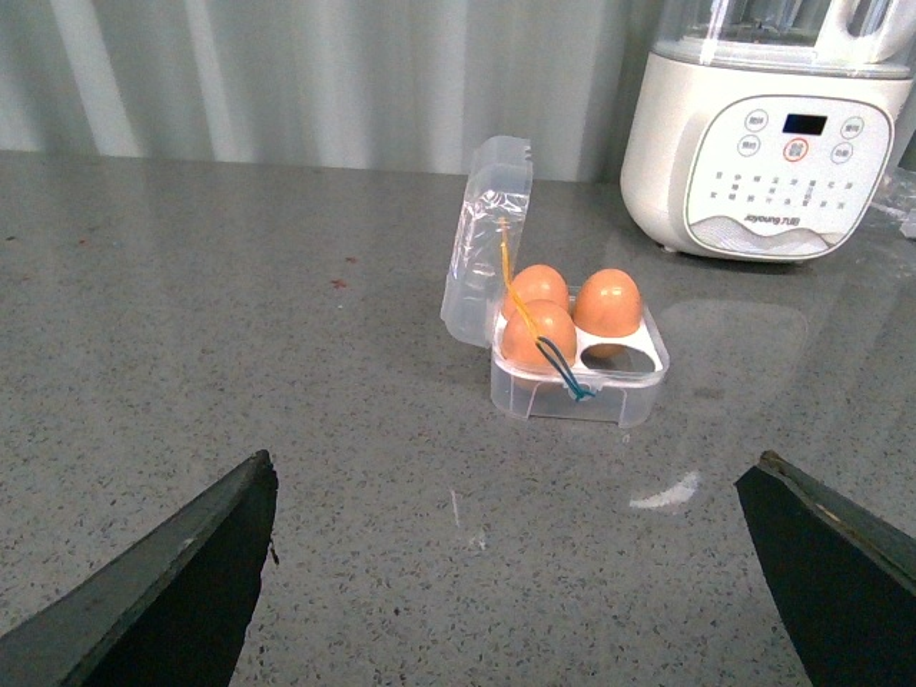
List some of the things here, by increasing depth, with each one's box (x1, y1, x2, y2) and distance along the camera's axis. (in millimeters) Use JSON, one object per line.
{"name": "clear plastic egg carton", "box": [441, 136, 670, 428], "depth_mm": 307}
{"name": "brown egg", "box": [501, 299, 577, 369], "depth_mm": 311}
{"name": "brown egg", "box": [572, 269, 643, 338], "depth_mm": 338}
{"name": "brown egg", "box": [502, 265, 570, 321], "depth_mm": 344}
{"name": "white blender", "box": [621, 0, 916, 262], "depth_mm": 444}

